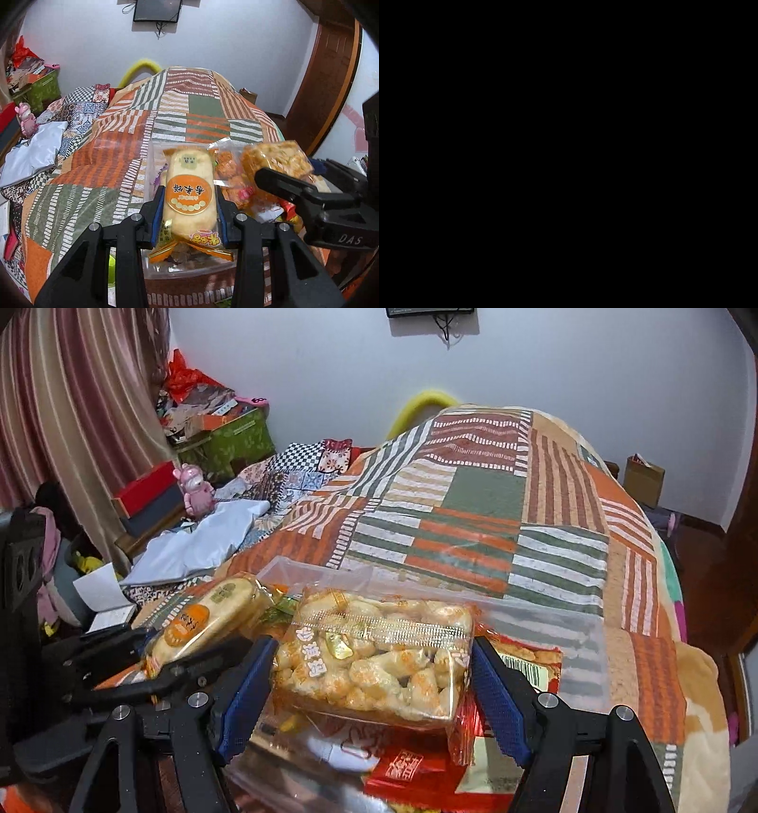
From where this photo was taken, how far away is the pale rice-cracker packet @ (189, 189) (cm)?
Its depth is about 9 cm.
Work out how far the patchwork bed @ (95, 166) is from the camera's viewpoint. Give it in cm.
It's 23 cm away.
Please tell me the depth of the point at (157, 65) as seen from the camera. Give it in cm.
Estimated at 121 cm.
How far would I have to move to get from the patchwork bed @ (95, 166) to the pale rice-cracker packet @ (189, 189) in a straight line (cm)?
Approximately 22 cm.
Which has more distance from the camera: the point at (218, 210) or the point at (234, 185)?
It would be the point at (234, 185).
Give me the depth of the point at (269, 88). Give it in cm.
Roughly 164 cm from the viewpoint.
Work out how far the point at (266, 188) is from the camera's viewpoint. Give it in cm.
Looks like 10 cm.
